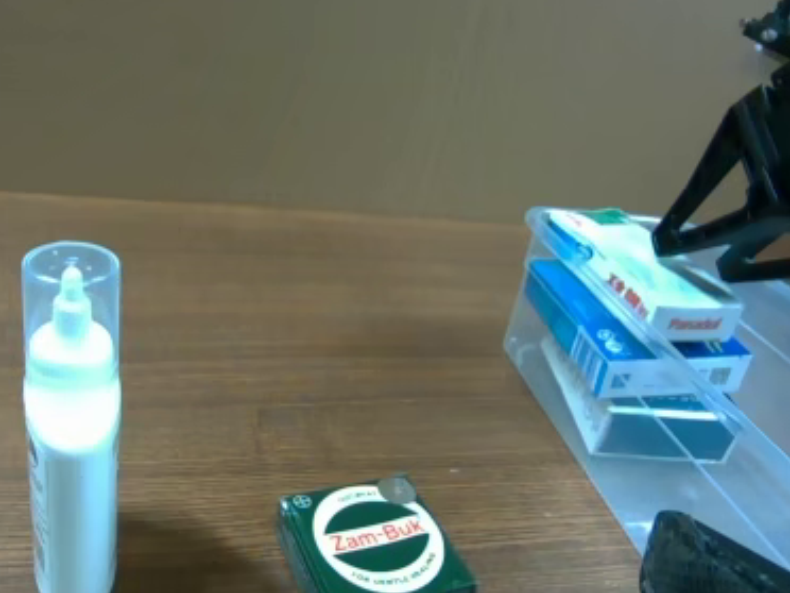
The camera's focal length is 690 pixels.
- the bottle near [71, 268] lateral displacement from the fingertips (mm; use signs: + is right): -72
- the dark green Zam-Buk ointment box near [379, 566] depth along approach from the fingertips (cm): 12.9
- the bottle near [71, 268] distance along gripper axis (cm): 11.7
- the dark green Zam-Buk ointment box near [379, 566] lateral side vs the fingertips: right
